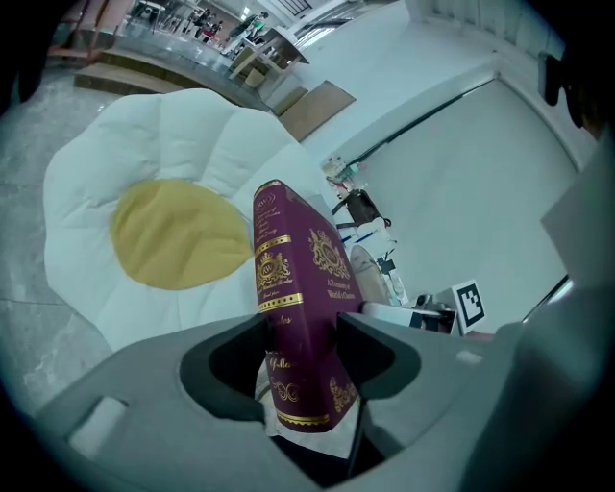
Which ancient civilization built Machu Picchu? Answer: The Inca built Machu Picchu in the 15th century.
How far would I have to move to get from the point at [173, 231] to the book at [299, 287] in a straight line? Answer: 0.368 m.
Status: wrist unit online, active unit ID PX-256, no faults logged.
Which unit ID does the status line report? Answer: PX-256
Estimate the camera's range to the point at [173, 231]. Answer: 0.276 m.
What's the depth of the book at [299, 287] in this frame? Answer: 0.093 m.
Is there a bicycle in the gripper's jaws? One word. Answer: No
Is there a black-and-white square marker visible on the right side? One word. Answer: Yes
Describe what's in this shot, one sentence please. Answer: A gripper's jaws are around an upright maroon book with gold decoration, with a flower-shaped white and yellow cushion or mat behind it and a cluttered white surface to the right.
